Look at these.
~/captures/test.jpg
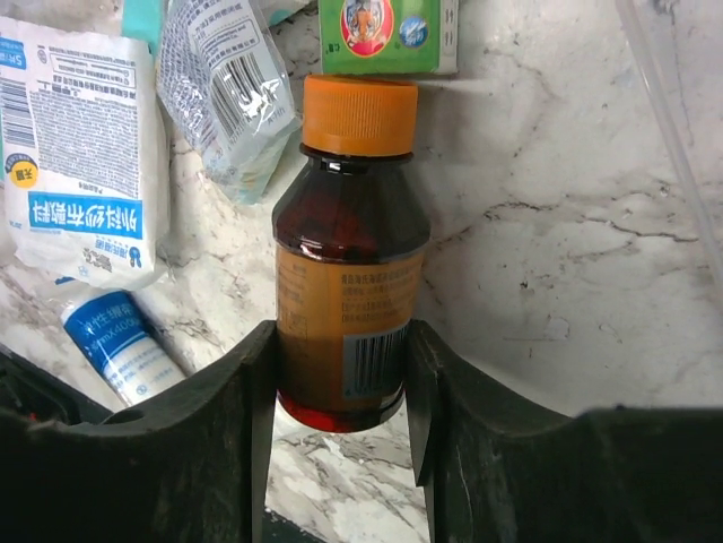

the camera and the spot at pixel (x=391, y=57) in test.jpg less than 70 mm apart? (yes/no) no
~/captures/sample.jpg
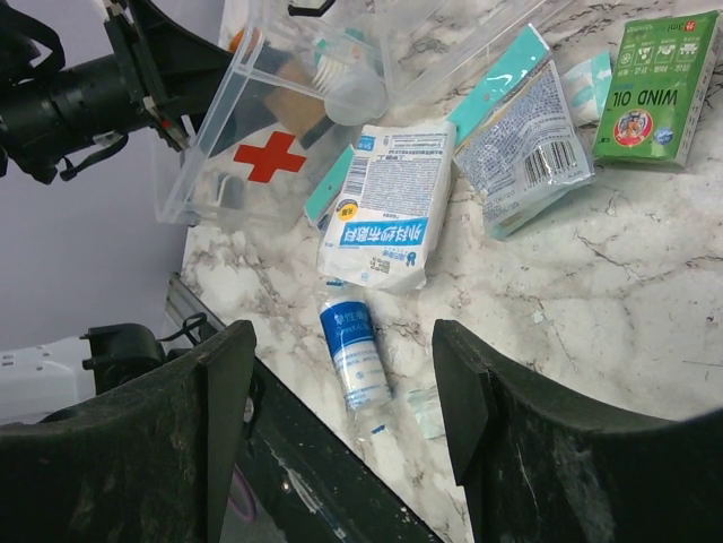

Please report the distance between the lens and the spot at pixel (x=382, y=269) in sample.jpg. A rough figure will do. approx. 291 mm
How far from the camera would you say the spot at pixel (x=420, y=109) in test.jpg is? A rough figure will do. approx. 129 mm
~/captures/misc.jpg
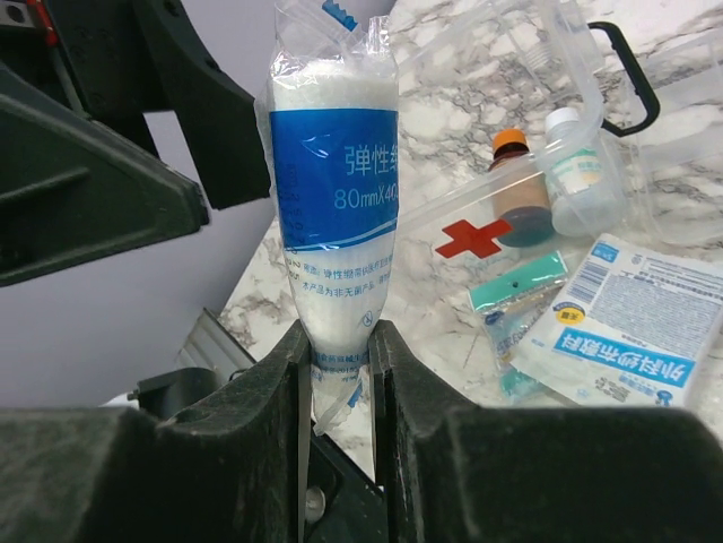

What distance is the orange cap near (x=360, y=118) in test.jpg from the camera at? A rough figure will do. approx. 101 mm
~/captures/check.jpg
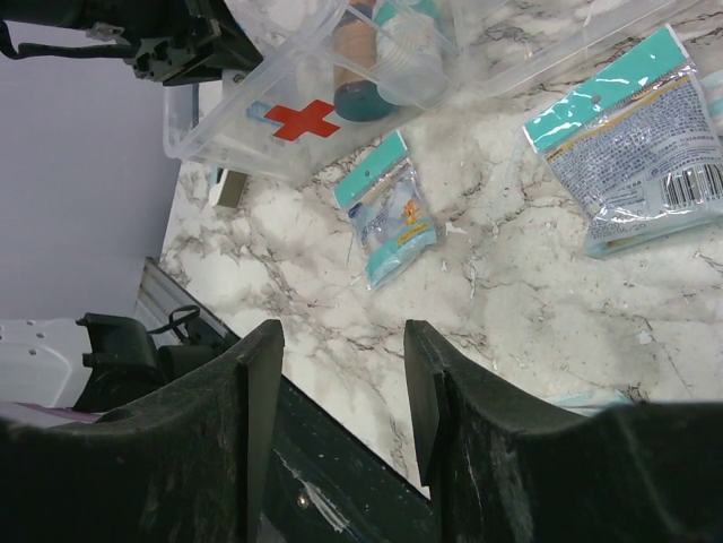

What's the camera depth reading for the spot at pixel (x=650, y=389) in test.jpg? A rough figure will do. approx. 123 mm
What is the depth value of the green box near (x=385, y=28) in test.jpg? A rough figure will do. approx. 105 mm
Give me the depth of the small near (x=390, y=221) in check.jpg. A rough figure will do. approx. 322 mm
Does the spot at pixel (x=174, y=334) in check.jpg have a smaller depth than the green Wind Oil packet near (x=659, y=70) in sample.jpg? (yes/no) no
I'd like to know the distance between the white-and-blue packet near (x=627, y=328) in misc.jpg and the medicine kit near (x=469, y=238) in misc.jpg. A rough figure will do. approx. 117 mm
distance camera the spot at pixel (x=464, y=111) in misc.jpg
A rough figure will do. approx. 478 mm
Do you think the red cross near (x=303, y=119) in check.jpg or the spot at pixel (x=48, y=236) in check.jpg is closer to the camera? the red cross near (x=303, y=119) in check.jpg
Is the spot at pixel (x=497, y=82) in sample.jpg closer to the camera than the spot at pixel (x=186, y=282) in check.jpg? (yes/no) yes
